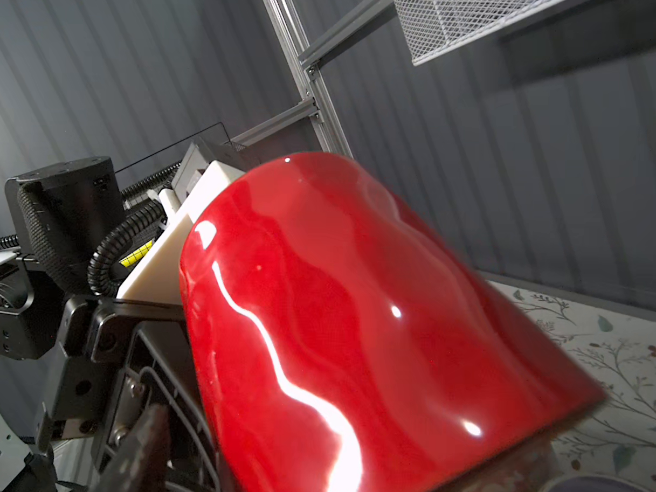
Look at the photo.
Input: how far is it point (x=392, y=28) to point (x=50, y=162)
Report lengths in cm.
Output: Approximately 68.0cm
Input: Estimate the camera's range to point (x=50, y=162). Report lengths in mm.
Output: Approximately 613mm
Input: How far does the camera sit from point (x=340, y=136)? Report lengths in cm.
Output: Approximately 87.5cm
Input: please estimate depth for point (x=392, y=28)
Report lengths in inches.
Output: Approximately 24.4in
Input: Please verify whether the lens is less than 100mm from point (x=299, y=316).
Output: Yep
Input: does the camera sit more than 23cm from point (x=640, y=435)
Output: Yep
